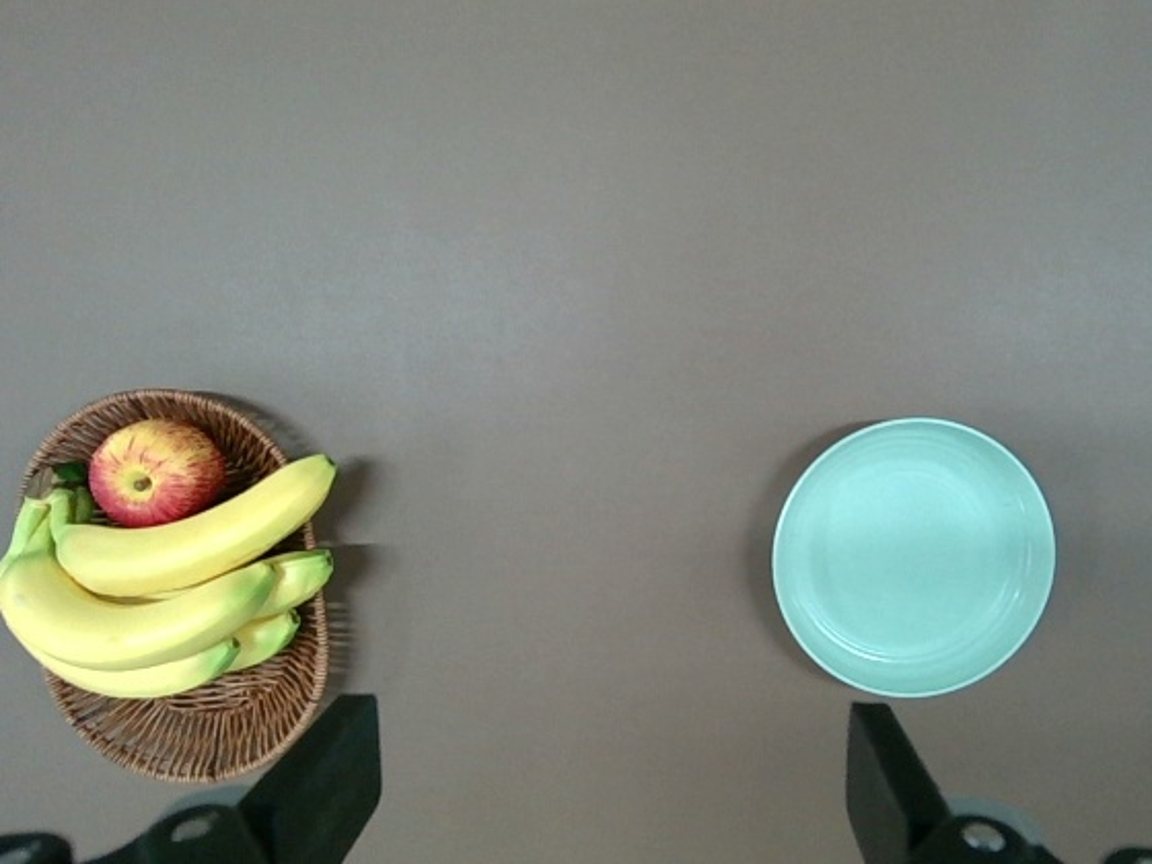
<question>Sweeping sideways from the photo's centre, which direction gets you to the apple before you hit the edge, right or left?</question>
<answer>Left.</answer>
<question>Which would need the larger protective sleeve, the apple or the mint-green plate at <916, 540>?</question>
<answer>The mint-green plate.</answer>
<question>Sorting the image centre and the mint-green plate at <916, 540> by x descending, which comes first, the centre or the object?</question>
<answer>The object.</answer>
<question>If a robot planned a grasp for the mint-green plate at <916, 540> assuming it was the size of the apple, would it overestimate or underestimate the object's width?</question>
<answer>Underestimate.</answer>
